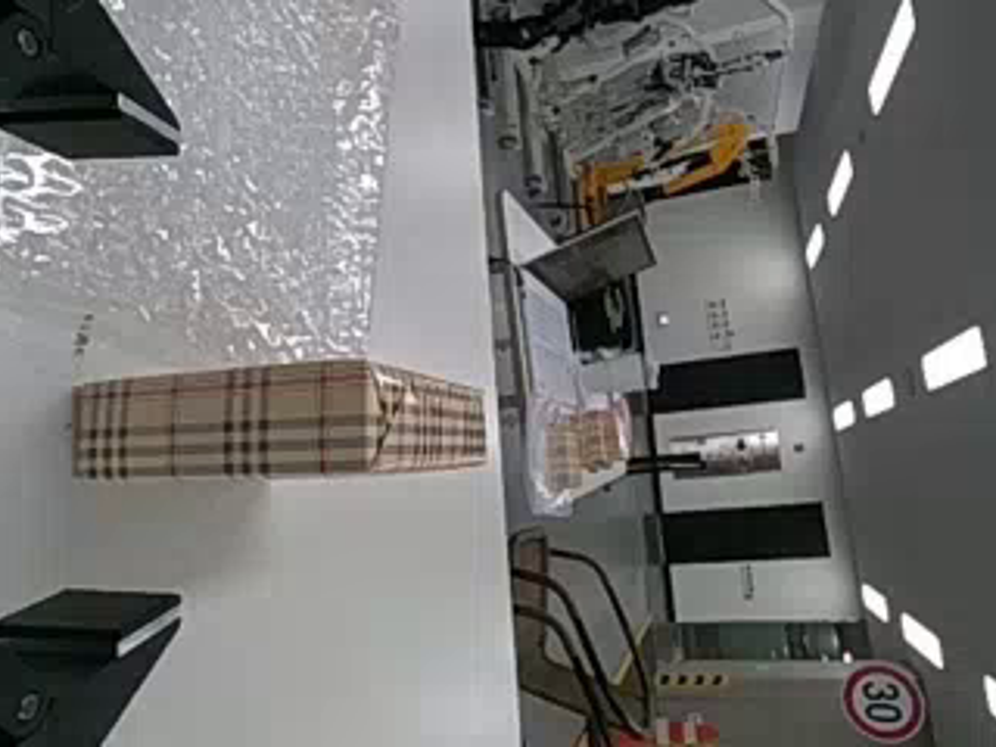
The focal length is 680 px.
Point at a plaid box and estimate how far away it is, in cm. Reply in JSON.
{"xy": [241, 421], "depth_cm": 19.3}
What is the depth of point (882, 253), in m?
4.929
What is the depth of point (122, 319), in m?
0.231
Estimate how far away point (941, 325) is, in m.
4.189
